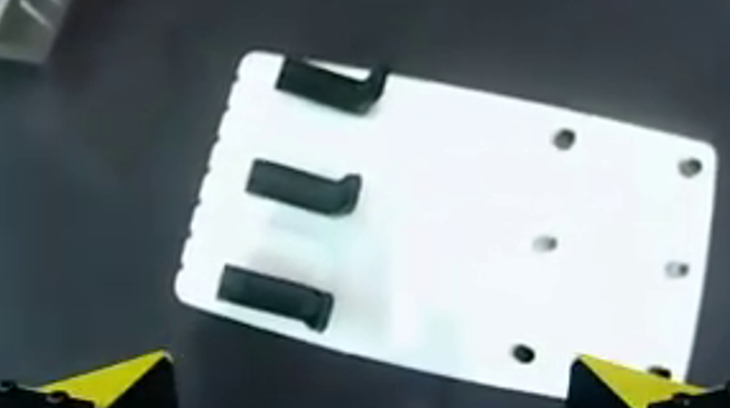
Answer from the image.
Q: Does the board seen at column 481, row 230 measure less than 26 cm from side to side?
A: Yes.
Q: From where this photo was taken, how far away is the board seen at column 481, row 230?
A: That's 289 mm.
